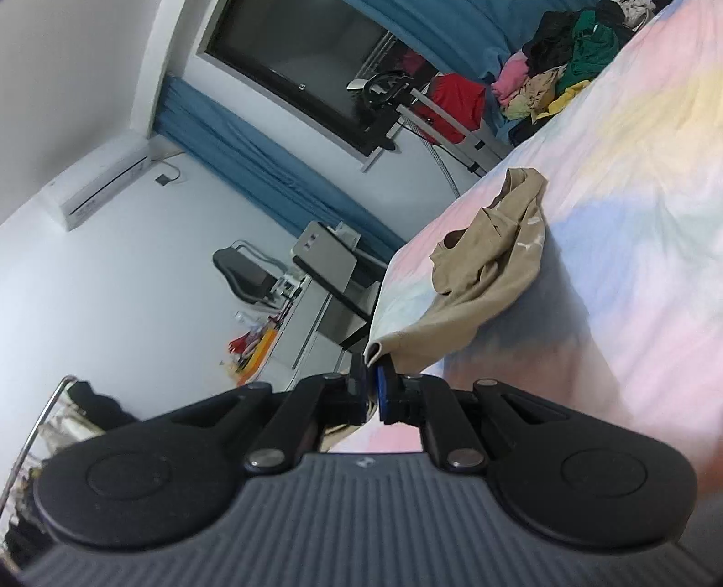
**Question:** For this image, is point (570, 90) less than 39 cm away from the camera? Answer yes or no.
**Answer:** No

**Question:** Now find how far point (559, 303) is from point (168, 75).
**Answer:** 2622 mm

